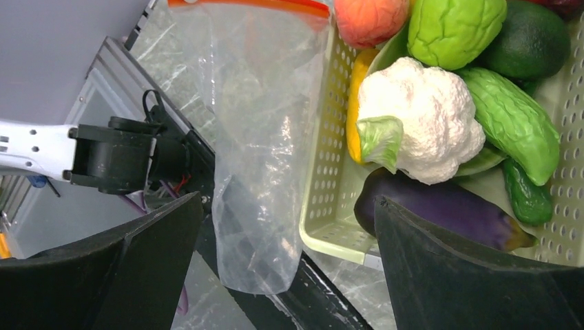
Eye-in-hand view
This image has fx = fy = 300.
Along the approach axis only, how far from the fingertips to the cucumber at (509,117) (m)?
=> 0.091 metres
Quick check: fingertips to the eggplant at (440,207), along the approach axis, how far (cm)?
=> 5.2 centimetres
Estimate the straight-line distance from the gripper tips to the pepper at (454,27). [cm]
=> 18.3 centimetres
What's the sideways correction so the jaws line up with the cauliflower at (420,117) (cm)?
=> right: 9.1 centimetres
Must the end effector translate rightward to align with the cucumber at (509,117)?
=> yes
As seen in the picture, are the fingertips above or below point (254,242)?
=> above
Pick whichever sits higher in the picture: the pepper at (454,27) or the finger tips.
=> the pepper at (454,27)
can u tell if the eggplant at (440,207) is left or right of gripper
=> right
